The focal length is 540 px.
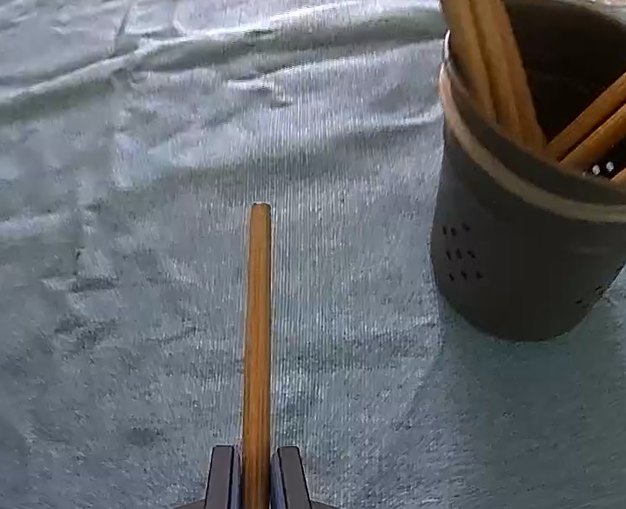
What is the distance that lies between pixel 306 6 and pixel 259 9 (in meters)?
0.031

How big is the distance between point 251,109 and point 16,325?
0.160m

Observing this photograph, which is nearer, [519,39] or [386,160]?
[519,39]

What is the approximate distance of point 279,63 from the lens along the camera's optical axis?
0.290 meters

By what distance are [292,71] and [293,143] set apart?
0.183 feet

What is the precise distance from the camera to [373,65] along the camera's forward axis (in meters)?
0.281

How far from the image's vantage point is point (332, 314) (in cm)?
20.9

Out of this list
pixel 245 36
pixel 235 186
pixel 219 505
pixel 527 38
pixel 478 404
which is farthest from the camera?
pixel 245 36

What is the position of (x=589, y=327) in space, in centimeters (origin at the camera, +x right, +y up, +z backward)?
(11.3, -2.6, -19.5)

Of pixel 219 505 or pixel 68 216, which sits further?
pixel 68 216

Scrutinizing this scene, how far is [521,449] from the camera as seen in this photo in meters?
0.174

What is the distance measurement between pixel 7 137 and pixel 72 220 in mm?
101

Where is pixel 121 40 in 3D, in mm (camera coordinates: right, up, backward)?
(-124, 149, -326)

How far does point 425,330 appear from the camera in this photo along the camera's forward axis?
202mm

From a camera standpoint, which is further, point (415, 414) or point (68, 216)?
point (68, 216)

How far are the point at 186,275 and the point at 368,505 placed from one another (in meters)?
0.120

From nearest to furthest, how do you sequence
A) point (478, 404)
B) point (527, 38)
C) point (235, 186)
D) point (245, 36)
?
point (527, 38) < point (478, 404) < point (235, 186) < point (245, 36)

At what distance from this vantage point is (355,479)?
0.174m

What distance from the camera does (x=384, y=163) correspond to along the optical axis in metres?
0.245

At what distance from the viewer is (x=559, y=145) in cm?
16.3

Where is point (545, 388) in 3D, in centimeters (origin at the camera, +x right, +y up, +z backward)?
(8.9, -4.7, -18.5)

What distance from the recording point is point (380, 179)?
241 millimetres

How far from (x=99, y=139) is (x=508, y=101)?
0.720ft
